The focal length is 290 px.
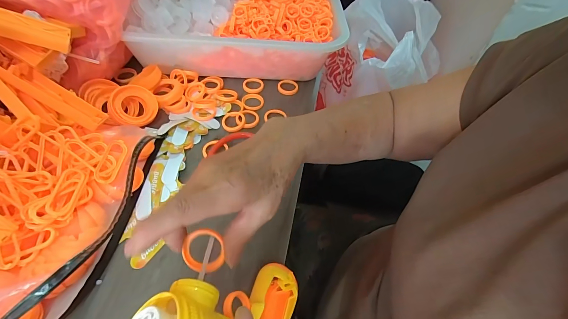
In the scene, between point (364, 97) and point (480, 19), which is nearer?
point (364, 97)

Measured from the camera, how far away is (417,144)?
31.7 centimetres

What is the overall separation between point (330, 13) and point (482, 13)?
1.220 feet

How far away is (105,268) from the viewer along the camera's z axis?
296 millimetres

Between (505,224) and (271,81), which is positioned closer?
(505,224)

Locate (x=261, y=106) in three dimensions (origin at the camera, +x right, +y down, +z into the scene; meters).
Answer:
(-0.036, -0.085, 0.461)

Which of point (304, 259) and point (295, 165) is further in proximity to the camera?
point (304, 259)

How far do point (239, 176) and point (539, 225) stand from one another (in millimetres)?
182

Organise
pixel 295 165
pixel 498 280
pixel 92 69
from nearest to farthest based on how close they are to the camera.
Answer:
pixel 498 280
pixel 295 165
pixel 92 69

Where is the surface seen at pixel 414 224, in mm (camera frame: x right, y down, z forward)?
(107, 54, 237)

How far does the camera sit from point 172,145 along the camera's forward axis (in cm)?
38.5

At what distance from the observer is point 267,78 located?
49.8cm

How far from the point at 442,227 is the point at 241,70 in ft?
1.27

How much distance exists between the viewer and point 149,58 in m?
0.46

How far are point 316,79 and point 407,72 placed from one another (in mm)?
153

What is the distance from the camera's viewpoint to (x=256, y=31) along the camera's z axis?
0.47 m

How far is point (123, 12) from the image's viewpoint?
396 millimetres

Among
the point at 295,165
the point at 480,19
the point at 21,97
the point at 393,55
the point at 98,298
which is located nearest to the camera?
the point at 295,165

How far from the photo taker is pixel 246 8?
481mm

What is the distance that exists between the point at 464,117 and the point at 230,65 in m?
0.35

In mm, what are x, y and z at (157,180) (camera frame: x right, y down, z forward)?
(-154, 26, 353)

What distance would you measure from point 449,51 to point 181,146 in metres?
0.63

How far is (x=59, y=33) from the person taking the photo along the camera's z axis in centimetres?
32.6
